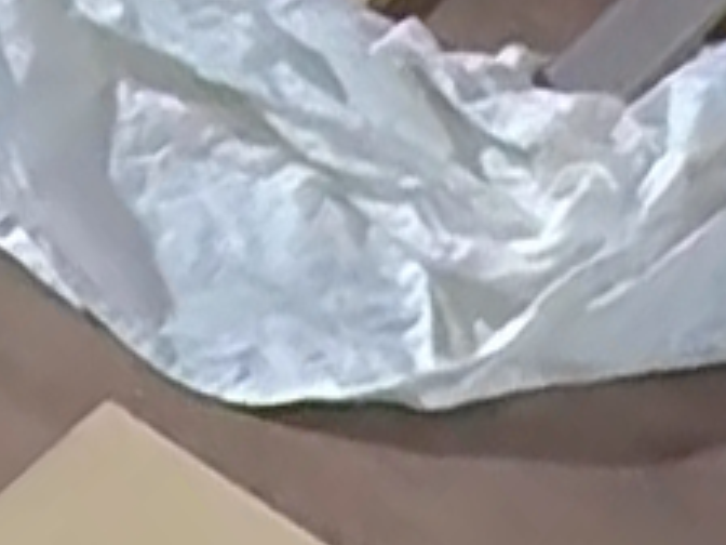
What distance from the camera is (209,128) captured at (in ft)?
2.363

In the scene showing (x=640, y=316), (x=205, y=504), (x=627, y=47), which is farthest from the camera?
(x=627, y=47)

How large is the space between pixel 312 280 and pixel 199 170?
61mm

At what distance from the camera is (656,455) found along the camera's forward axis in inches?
27.29

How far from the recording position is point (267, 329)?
2.320 feet

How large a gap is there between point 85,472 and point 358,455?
147mm

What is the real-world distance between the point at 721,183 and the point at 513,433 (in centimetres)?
11.8

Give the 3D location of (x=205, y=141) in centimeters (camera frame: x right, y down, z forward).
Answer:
(-5.9, -4.9, 72.2)

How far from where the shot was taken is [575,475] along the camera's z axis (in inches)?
27.06

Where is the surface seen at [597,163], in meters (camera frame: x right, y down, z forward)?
(0.084, -0.039, 0.696)

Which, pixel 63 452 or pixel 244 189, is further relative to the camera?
pixel 244 189

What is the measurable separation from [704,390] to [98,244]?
0.226m

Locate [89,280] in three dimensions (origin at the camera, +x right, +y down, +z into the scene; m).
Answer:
(-0.100, 0.003, 0.701)

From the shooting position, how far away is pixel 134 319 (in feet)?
2.310

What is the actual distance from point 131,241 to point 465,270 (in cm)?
12.4

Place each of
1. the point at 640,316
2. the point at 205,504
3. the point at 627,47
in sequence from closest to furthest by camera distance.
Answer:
1. the point at 205,504
2. the point at 640,316
3. the point at 627,47

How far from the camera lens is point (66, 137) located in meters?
0.712

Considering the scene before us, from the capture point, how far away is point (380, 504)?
675 mm

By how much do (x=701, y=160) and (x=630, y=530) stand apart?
0.137m

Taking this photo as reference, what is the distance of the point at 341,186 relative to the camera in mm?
722

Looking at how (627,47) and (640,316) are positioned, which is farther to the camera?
(627,47)

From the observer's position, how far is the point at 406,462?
0.691 metres

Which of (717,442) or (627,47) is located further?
(627,47)
